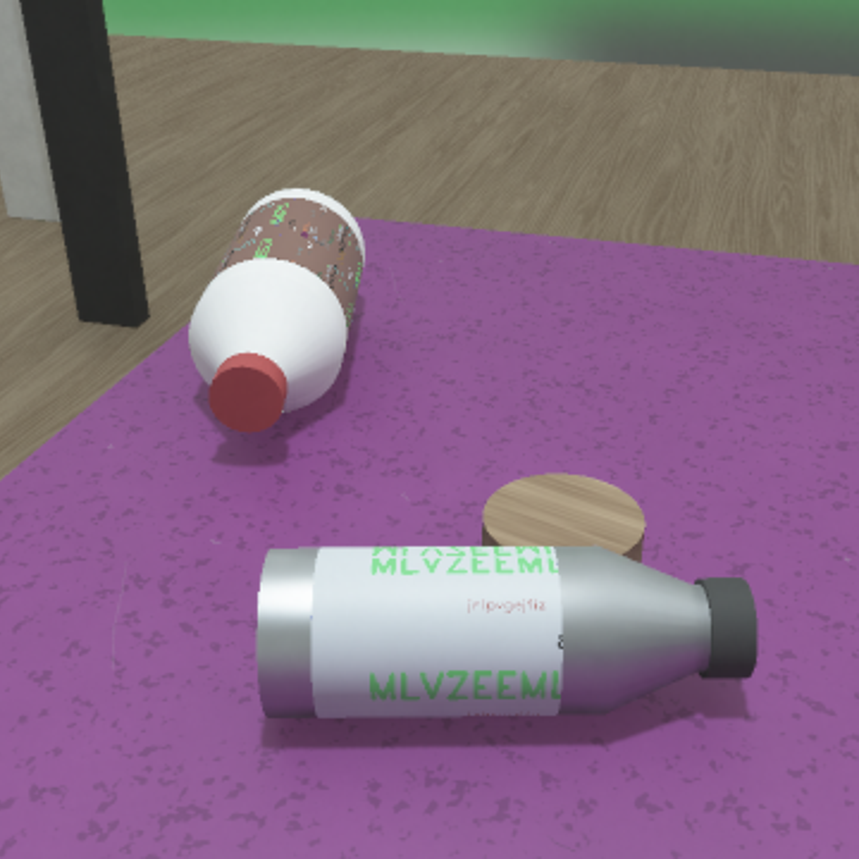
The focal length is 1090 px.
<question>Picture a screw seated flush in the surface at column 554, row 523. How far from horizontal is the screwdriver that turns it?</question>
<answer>~90°</answer>
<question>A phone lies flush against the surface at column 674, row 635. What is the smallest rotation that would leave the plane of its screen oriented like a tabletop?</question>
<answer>~60°</answer>
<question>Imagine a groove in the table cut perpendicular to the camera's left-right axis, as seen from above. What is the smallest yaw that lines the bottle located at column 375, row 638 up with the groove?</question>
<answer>~89°</answer>
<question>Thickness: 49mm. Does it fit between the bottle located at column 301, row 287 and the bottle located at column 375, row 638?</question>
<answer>yep</answer>
